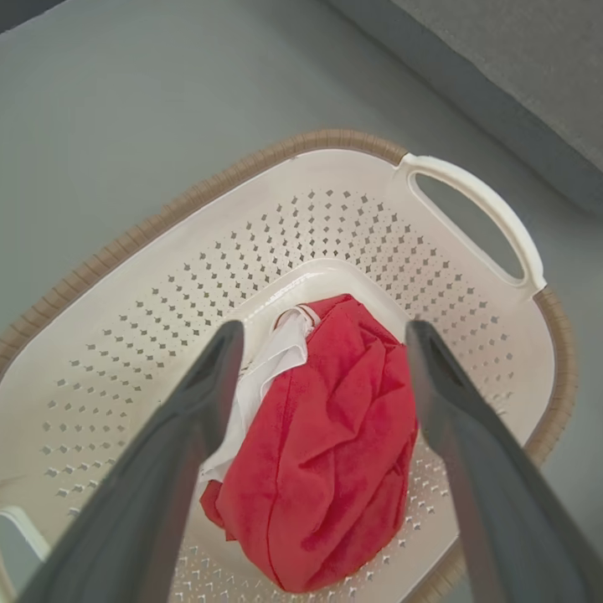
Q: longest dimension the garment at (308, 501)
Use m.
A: 0.177 m
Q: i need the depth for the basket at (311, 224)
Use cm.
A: 31.6 cm
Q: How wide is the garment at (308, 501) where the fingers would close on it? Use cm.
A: 10.6 cm
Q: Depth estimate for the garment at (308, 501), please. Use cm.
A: 23.0 cm
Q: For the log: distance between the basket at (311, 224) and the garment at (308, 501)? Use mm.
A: 199 mm
